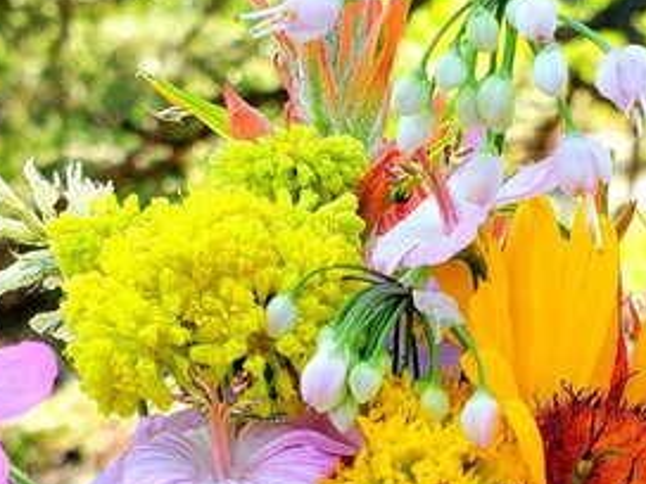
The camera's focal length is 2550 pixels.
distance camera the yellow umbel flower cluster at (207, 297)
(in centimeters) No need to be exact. Somewhere near 28 centimeters.
